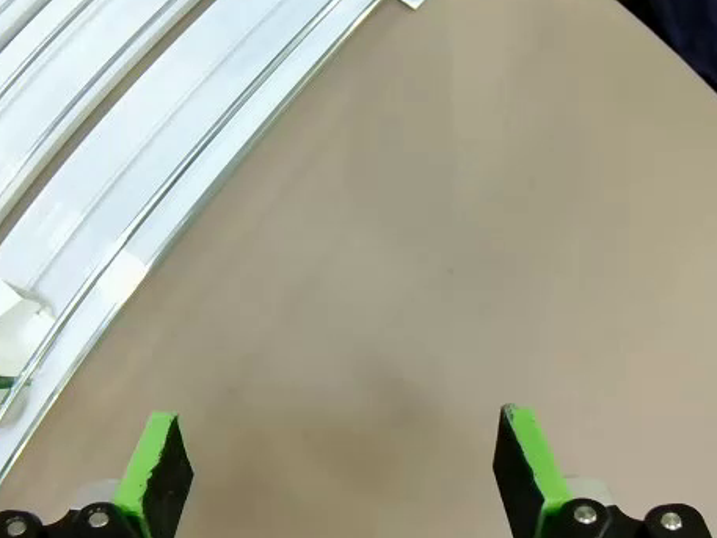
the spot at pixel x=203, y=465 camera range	238 mm
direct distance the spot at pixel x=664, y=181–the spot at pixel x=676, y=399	128 mm
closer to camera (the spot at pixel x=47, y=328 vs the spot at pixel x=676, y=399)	the spot at pixel x=47, y=328
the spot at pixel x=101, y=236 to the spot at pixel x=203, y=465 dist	112 mm
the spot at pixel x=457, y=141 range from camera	284 mm
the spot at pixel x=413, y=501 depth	253 mm
